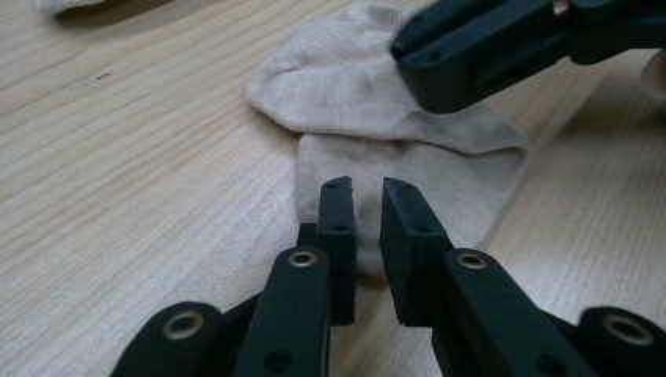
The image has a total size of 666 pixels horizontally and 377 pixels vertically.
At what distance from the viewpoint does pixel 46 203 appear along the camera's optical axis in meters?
0.112

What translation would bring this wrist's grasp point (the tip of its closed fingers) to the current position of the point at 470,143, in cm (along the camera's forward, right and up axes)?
(0.7, 3.9, 2.3)

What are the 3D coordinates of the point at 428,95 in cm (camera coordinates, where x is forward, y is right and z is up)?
(10.2, 2.8, 2.8)

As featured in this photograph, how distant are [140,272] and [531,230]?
0.132 meters

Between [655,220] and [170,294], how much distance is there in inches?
6.87

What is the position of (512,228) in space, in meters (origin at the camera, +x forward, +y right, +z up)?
(0.119, 0.063, -0.014)

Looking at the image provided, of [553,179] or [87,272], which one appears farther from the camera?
[553,179]

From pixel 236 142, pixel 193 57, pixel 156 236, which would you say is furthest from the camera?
pixel 193 57

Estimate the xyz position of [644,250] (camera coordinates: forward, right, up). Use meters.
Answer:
(0.121, 0.112, -0.022)

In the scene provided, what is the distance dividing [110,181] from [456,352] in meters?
0.120

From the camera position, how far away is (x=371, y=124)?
4.73 inches

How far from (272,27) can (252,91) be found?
5.7cm

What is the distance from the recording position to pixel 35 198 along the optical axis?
0.113 metres

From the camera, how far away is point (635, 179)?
139mm

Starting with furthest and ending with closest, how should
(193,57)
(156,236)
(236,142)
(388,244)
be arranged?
(193,57)
(236,142)
(156,236)
(388,244)

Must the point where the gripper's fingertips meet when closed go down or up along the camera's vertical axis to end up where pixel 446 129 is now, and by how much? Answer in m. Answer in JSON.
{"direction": "up", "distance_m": 0.029}

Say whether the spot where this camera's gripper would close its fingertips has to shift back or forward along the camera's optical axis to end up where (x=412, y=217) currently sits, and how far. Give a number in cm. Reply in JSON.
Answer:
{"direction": "back", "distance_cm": 3.6}

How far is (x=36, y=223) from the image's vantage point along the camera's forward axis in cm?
10.8

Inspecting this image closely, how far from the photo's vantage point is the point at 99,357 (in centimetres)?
9.0

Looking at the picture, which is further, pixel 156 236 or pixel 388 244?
pixel 156 236

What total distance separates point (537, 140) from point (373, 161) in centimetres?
8.1

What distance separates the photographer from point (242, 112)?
0.454 feet

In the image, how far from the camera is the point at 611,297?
111 mm

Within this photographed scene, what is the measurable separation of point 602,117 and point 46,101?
0.791 ft

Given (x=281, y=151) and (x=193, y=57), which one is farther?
(x=193, y=57)

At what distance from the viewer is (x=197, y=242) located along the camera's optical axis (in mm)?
109

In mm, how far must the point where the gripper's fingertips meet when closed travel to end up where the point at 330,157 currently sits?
21
